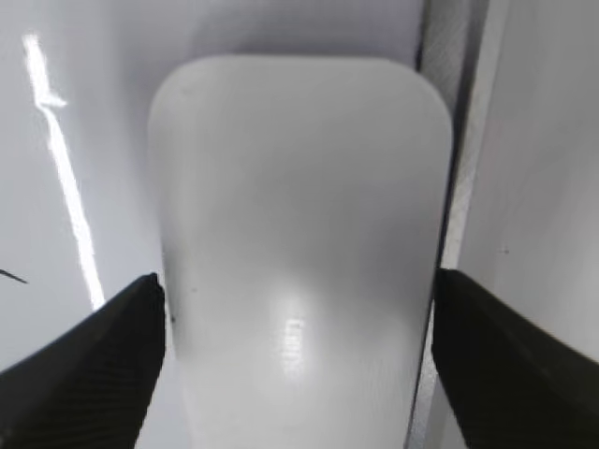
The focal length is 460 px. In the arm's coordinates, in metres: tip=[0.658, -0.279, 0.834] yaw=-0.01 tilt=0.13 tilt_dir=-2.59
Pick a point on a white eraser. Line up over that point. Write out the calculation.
White eraser: at (299, 243)
Where the gripper would land: (297, 303)
Error right in the image ≈ 0.001 m
Error up in the image ≈ 0.024 m
Image right, in the arm's axes = (cos(yaw), sin(yaw)) = (cos(-0.01), sin(-0.01)) = (1.000, -0.010)
Image up, in the arm's axes = (-sin(yaw), cos(yaw)) = (0.010, 1.000)
Move = error right · image right + error up · image up = 0.001 · (1.000, -0.010) + 0.024 · (0.010, 1.000) = (0.001, 0.024) m
Goal = tip + move = (0.658, -0.279) + (0.001, 0.024) = (0.659, -0.255) m
Distance to move = √(0.001² + 0.024²) = 0.024 m
Lined up already (within 0.02 m)? 0.024 ≥ 0.02, so no
